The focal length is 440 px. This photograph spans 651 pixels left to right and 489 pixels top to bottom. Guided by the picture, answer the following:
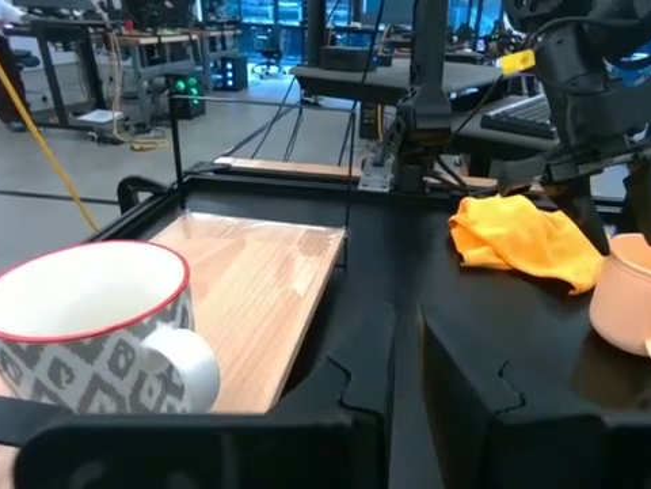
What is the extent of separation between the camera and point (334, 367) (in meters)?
0.072

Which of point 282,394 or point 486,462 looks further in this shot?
point 282,394

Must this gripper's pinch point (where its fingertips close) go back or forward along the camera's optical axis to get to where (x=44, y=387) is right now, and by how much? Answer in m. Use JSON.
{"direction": "forward", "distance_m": 0.069}

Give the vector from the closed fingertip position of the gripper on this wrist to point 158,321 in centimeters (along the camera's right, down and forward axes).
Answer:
(-8.9, 1.1, 7.9)

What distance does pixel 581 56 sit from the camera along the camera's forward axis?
1.177 feet

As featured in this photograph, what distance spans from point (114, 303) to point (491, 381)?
19.6cm

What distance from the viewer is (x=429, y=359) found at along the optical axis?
3.48 inches

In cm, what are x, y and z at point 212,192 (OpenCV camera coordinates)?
(-17.2, -8.0, 69.2)

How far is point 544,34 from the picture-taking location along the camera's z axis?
1.247 ft

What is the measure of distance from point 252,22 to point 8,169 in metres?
2.710

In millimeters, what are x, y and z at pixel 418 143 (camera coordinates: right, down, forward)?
(141, -152, 655)

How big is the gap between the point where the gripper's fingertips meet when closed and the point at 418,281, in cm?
38.0

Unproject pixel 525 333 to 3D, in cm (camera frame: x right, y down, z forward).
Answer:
(18.9, 8.4, 39.8)

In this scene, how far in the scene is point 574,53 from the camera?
36.1cm

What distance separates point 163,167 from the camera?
3.178 metres

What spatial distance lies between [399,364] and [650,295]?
0.216 meters

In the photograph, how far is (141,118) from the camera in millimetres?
3899

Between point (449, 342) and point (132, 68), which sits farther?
point (132, 68)

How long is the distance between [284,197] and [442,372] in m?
0.612

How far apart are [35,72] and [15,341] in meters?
4.777

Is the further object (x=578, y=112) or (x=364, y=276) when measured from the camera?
(x=364, y=276)

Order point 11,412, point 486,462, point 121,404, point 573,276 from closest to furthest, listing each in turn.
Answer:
point 486,462
point 11,412
point 121,404
point 573,276

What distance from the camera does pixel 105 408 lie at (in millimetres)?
188

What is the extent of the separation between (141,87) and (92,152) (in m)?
0.784

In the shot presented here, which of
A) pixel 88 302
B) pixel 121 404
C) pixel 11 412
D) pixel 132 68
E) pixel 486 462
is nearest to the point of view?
pixel 486 462

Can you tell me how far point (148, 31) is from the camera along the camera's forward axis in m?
3.875

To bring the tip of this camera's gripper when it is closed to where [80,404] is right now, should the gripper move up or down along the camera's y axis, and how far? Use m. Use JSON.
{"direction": "down", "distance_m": 0.043}
